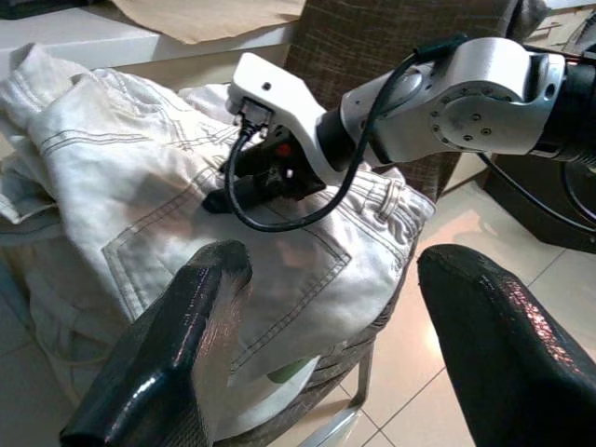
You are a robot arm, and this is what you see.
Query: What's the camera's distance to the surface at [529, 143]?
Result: about 0.222 metres
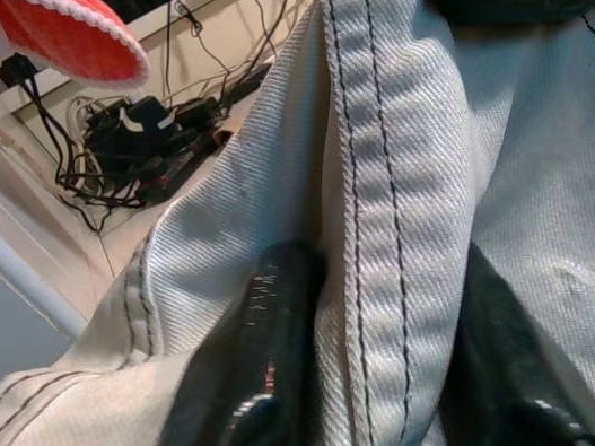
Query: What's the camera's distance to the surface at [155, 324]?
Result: about 0.105 metres
